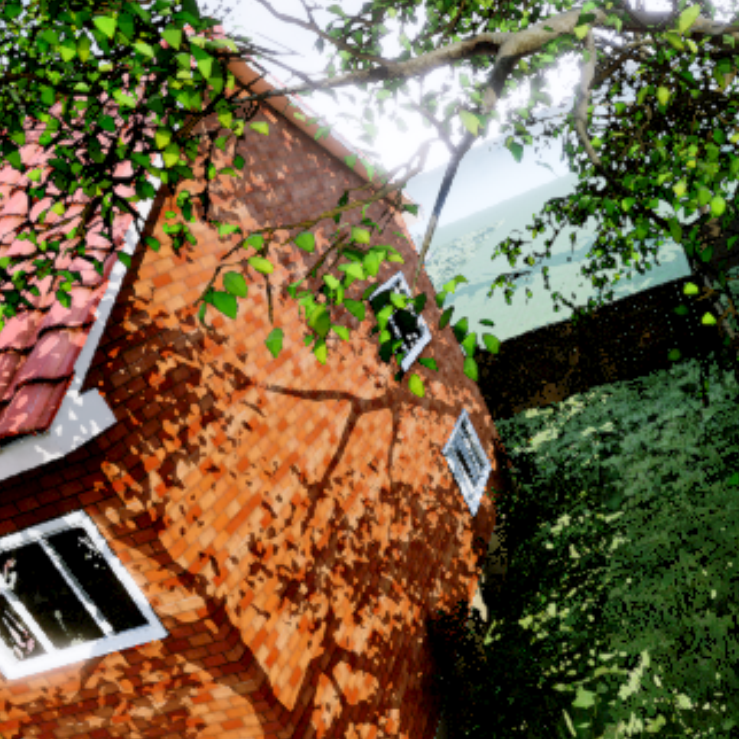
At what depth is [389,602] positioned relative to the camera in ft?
31.6

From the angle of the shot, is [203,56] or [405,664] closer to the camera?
[203,56]

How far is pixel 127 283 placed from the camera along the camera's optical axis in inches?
297

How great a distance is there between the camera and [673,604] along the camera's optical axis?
10368 mm

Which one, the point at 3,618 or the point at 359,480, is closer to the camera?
the point at 3,618

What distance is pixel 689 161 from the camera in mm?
4193

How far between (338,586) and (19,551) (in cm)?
666

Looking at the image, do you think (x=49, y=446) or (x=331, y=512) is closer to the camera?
(x=49, y=446)

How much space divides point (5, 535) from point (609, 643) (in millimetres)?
7989

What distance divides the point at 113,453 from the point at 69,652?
2.34 m

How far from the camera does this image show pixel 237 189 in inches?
392

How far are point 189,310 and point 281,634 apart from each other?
3475mm

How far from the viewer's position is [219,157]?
983cm

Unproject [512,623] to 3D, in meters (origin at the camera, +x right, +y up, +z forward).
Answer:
(2.46, -4.34, 12.06)

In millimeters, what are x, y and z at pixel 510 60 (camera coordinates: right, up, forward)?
(1085, 2294, 5533)

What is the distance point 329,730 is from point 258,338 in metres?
4.47

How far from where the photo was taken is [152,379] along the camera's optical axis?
736 cm

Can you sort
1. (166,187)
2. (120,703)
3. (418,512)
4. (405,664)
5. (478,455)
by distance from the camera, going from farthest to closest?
(478,455) → (418,512) → (405,664) → (166,187) → (120,703)

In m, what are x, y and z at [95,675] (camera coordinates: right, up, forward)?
(-2.59, -3.00, 7.57)

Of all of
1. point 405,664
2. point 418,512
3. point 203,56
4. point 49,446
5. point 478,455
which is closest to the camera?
point 203,56

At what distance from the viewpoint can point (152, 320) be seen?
766cm

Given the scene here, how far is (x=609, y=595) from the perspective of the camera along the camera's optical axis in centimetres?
1129

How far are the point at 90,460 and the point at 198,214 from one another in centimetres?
348
